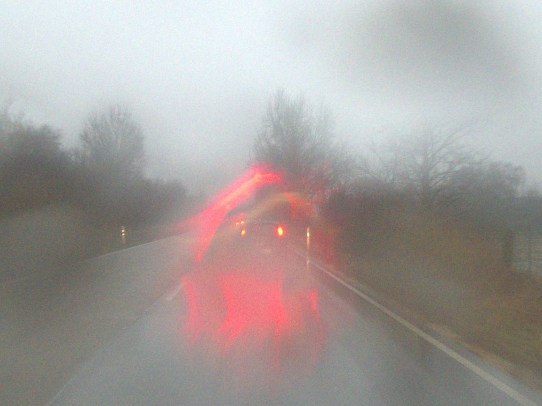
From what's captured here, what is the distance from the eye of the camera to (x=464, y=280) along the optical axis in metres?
22.1

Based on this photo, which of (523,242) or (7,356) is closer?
(7,356)

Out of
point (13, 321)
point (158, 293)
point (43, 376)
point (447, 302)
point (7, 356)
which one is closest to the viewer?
point (43, 376)

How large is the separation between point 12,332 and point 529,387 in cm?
647

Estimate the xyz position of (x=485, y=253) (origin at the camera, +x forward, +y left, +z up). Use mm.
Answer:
(22044, -6209, -1391)

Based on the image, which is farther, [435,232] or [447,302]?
[435,232]

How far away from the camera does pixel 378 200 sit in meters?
39.3

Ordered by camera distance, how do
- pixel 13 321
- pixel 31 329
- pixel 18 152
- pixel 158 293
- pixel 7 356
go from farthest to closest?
1. pixel 18 152
2. pixel 158 293
3. pixel 13 321
4. pixel 31 329
5. pixel 7 356

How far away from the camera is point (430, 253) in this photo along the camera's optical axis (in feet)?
88.8

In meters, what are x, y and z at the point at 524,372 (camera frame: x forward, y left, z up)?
(7.72, -2.58, -1.65)

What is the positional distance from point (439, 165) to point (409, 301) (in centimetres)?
1690

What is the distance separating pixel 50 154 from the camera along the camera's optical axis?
38.9 metres

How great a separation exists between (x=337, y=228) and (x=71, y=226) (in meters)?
16.3

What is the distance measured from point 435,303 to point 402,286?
2.15m

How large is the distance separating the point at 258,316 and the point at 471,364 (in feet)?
48.7

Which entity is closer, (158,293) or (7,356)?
(7,356)

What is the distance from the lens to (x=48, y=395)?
21.5 feet

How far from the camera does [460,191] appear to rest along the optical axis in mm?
31496

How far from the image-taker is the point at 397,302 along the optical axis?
1431 cm

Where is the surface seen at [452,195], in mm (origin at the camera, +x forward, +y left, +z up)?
(27049, -6456, 249)

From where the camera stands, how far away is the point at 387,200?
39.1 meters

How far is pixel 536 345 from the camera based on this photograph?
9.32m

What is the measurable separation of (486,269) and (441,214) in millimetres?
6207
